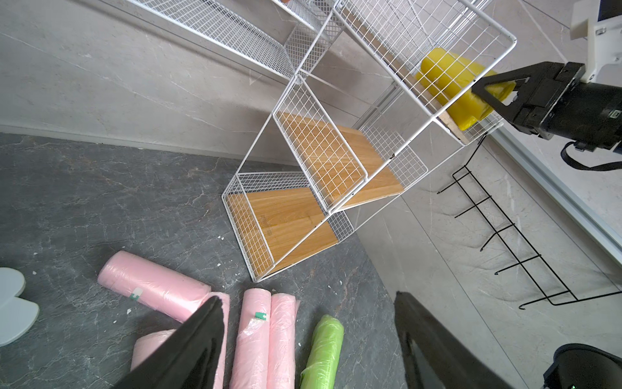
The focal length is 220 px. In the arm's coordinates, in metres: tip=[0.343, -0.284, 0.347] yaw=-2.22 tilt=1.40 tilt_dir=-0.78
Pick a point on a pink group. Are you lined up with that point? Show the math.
Pink group: at (255, 336)
Where the gripper would land if it went straight down: below the picture
Gap right in the picture ≈ 0.096 m
Gap up in the picture ≈ 0.080 m
Picture right, in the arm's axes = (cos(yaw), sin(yaw)) = (cos(-2.22), sin(-2.22)) = (-0.605, -0.797)
Picture up, in the arm's axes = (-sin(yaw), cos(yaw)) = (0.797, -0.605)
Move = gap right · picture right + gap up · picture up = 0.096 · (-0.605, -0.797) + 0.080 · (0.797, -0.605) = (0.006, -0.125) m
Target = tip + move = (0.343, -0.284) + (0.006, -0.125) = (0.349, -0.409) m
Distance to move = √(0.006² + (-0.125)²) = 0.125 m
Lined up (within 0.02 m)? 0.125 ≥ 0.02, so no
